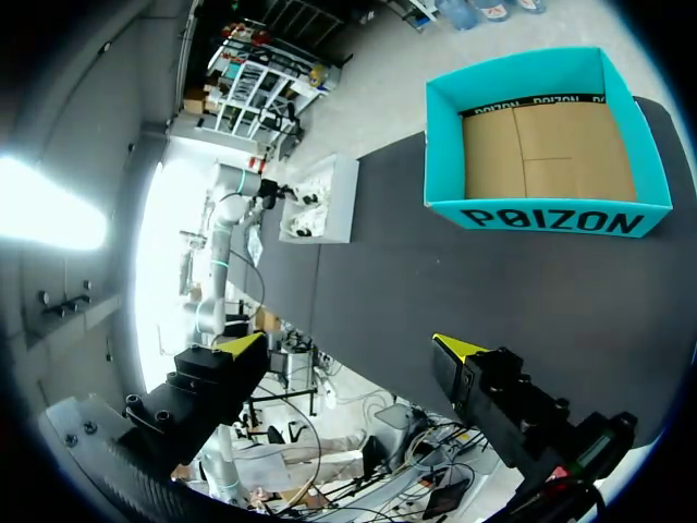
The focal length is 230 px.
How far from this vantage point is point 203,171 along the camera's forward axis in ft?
13.42

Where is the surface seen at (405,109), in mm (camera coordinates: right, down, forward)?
(485, -1296, 1691)

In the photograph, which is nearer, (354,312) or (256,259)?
(354,312)

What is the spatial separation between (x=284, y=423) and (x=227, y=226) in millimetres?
3295

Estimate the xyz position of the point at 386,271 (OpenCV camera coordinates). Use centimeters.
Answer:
(9.4, 3.9, 60.4)

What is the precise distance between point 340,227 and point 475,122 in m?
0.49

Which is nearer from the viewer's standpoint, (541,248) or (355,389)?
(541,248)

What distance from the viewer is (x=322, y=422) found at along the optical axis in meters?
2.02

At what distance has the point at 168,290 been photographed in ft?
11.61

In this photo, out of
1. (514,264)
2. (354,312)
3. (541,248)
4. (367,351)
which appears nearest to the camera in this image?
(541,248)

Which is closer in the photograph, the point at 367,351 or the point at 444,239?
the point at 444,239

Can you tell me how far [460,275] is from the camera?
43.7cm

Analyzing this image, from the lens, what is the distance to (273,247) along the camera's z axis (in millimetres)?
1322

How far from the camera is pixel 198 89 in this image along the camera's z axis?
2950 millimetres

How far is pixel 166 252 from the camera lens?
3571mm

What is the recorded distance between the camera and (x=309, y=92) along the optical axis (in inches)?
115.24

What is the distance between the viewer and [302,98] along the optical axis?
11.281 ft

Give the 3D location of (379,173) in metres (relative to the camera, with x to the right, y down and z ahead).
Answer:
(0.088, -0.254, 0.670)

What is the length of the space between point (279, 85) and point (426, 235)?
3.91 metres

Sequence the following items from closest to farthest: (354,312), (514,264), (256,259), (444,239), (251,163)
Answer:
(514,264), (444,239), (354,312), (256,259), (251,163)

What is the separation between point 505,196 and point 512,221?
9.3cm

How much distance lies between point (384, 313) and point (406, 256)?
0.524ft

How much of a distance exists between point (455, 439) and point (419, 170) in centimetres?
128.3
